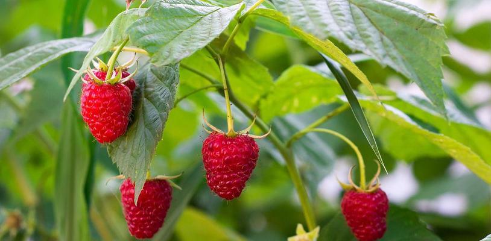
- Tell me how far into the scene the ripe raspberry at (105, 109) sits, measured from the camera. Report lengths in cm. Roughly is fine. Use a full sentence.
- The ripe raspberry at (105, 109) has a depth from the camera of 28 centimeters.
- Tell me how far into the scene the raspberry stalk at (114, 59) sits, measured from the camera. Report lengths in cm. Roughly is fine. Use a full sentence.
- The raspberry stalk at (114, 59) has a depth from the camera of 28 centimeters.
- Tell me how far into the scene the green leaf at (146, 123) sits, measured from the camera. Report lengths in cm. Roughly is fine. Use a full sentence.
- The green leaf at (146, 123) has a depth from the camera of 29 centimeters.
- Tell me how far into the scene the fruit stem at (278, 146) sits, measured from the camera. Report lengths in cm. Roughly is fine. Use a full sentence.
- The fruit stem at (278, 146) has a depth from the camera of 34 centimeters.
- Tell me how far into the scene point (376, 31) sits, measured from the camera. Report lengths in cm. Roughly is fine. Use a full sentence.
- Point (376, 31) has a depth from the camera of 27 centimeters.
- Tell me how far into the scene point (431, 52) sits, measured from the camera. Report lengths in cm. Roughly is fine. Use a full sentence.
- Point (431, 52) has a depth from the camera of 27 centimeters.
